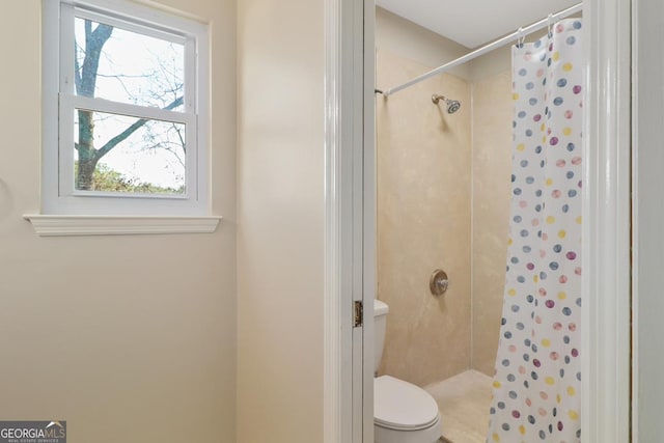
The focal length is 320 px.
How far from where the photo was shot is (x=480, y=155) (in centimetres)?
232

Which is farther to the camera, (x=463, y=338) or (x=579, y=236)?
(x=463, y=338)

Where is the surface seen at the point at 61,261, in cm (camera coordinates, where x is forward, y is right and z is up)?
(119, -99, -15)

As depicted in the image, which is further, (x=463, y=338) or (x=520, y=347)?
(x=463, y=338)

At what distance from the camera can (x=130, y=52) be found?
1.38 m

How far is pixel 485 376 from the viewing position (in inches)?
91.4

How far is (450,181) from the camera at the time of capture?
227 cm

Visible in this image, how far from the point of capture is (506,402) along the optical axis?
1.35m

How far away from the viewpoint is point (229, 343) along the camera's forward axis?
5.04ft

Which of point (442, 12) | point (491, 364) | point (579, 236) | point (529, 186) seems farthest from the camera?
point (491, 364)

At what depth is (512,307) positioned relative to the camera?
136cm

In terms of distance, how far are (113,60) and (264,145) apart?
0.75 metres

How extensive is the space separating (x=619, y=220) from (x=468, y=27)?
212 centimetres

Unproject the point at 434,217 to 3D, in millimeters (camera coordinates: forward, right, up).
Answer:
(2186, 689, 28)

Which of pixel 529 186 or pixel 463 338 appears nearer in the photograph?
pixel 529 186

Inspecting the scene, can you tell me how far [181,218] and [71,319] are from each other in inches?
20.8

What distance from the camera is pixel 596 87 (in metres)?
0.44

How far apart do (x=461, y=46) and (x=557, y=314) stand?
193 centimetres

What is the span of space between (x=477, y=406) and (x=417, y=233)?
1148mm

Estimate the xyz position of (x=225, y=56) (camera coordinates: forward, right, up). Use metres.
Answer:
(1.50, -0.49, 0.76)

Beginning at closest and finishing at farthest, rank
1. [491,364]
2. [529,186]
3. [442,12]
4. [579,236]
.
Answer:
[579,236], [529,186], [442,12], [491,364]

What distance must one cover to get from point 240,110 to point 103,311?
1.01 meters

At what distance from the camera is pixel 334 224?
34.5 inches
